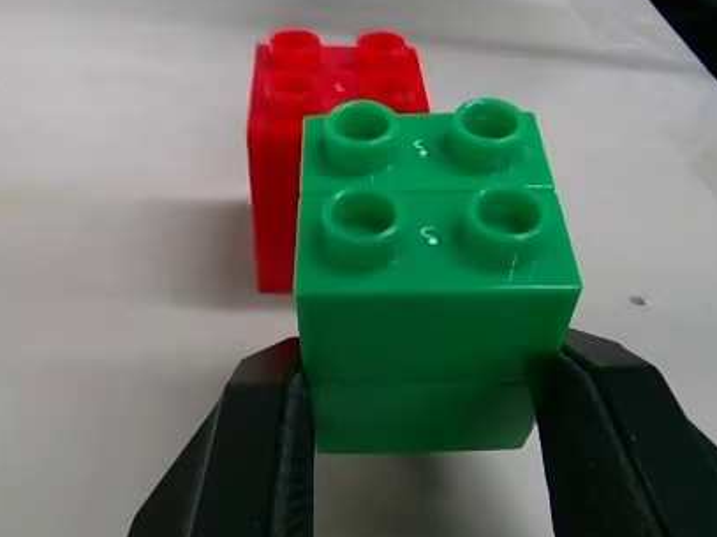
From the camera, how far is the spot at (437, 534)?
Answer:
Somewhere near 9.5 cm.
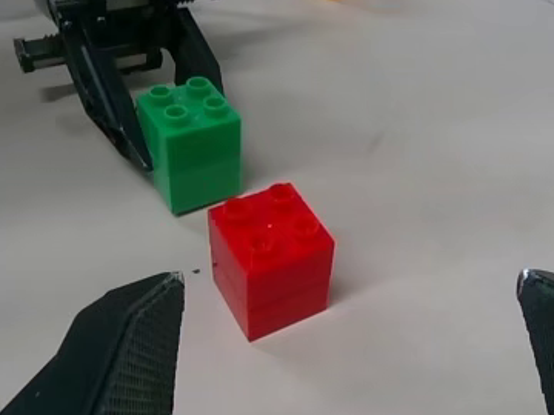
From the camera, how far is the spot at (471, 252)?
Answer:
Somewhere near 24.0 cm.
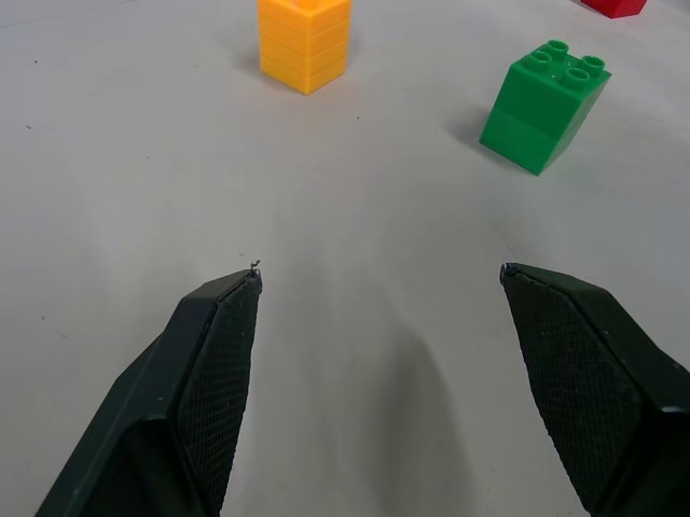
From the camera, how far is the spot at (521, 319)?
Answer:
Somewhere near 9.3 cm.
